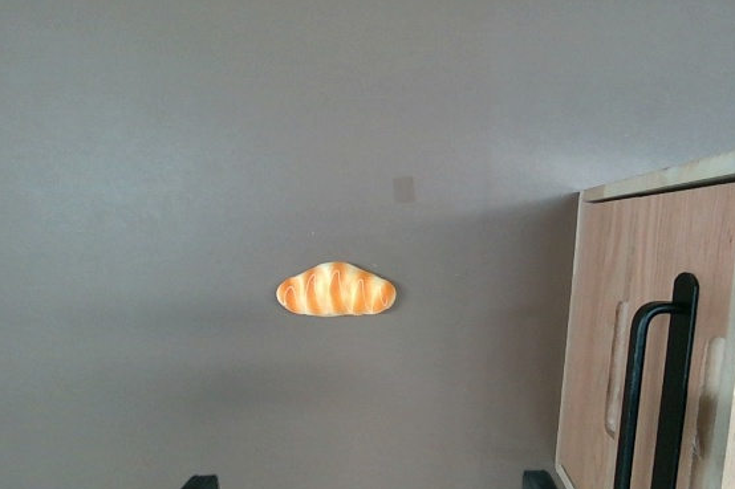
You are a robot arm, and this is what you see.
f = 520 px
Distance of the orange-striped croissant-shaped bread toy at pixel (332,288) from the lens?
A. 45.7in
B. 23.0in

B

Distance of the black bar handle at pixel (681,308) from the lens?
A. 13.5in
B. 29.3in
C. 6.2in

A

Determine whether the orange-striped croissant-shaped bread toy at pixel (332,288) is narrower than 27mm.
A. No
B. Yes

A

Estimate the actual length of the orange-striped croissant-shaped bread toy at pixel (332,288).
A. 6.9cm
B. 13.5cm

B

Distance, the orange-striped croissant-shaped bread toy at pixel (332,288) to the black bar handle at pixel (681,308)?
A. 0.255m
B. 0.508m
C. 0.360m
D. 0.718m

C

